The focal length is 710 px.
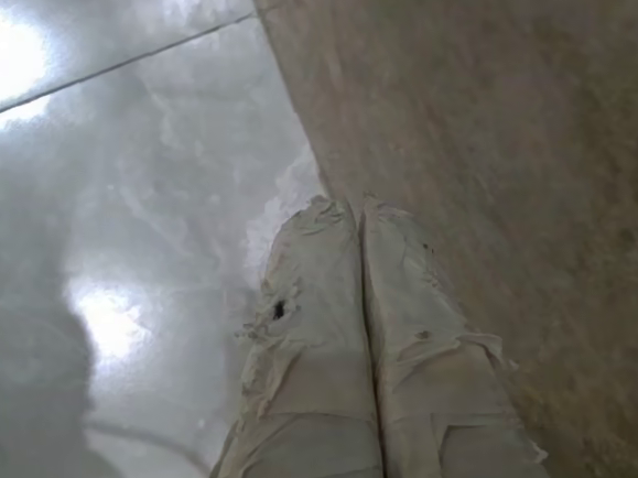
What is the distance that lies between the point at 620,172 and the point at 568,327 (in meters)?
0.12

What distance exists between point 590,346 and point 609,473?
0.09 metres

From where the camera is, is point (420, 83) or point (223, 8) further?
point (223, 8)

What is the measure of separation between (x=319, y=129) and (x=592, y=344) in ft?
1.09

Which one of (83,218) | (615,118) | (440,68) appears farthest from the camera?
(83,218)

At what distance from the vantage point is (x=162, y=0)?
2.086 feet

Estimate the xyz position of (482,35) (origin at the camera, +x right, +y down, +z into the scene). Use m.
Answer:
(0.083, -0.105, 0.369)

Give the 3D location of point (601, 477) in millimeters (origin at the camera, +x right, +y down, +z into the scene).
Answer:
(170, 144, 426)

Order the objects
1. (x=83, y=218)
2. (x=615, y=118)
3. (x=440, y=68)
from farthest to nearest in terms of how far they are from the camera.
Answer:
(x=83, y=218)
(x=440, y=68)
(x=615, y=118)

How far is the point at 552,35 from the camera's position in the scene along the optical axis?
321 millimetres

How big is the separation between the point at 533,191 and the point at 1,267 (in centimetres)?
46.2

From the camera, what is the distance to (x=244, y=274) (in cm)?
69.7

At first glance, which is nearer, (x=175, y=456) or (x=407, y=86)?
(x=407, y=86)

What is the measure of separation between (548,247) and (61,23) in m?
0.45

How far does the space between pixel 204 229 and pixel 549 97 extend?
0.41 meters

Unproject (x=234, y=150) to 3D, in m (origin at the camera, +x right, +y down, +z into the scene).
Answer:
(-0.083, -0.086, 0.679)

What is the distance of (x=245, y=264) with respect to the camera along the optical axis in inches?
27.49

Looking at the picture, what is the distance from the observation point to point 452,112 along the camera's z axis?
426mm

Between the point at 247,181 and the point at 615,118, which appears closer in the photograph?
the point at 615,118

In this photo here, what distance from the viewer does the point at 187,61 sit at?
0.65 metres

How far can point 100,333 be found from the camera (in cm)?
65.5

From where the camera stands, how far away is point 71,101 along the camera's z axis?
2.025 ft

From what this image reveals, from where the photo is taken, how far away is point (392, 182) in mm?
539
